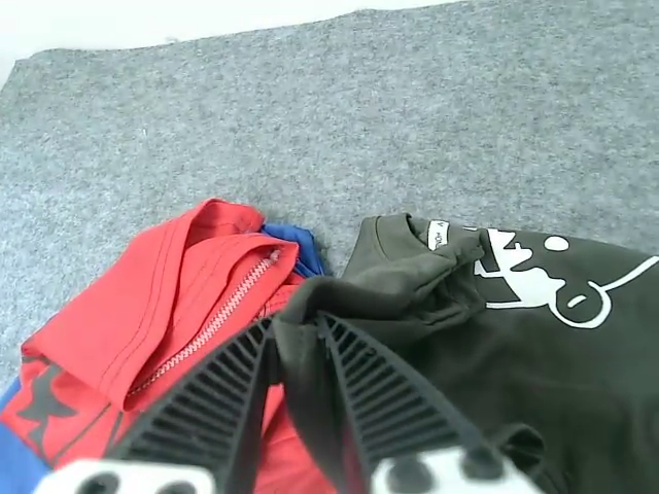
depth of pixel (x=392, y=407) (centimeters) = 9.3
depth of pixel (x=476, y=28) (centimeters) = 27.7
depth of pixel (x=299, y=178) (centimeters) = 25.9
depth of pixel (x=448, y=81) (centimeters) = 26.7
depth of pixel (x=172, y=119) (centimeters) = 29.1
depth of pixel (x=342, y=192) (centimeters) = 25.2
